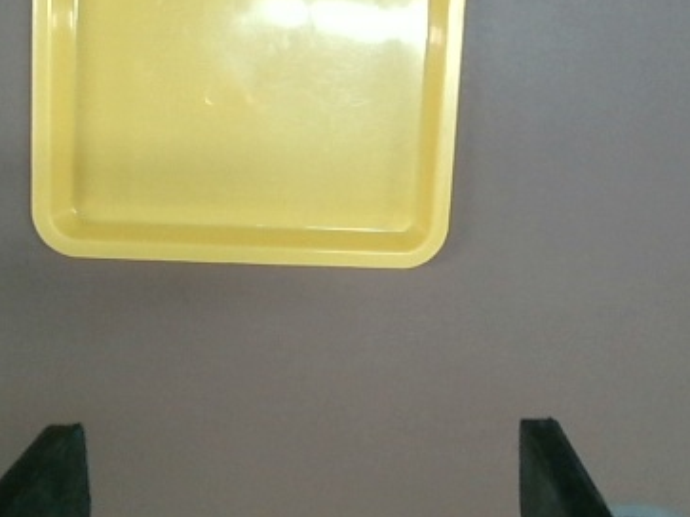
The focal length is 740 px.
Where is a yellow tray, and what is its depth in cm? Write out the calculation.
Position in the image: (244, 88)
Opposite edges: (34, 85), (457, 100)
Apparent size = sqrt((457 - 34)^2 + (100 - 85)^2) = 423 px
Physical size: about 33.3 cm
Depth = focal length * physical size / apparent size = 740 * 33.3 / 423 = 58.3 cm
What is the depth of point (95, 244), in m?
0.584
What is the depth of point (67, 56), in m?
0.582
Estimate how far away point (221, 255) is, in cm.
59.3
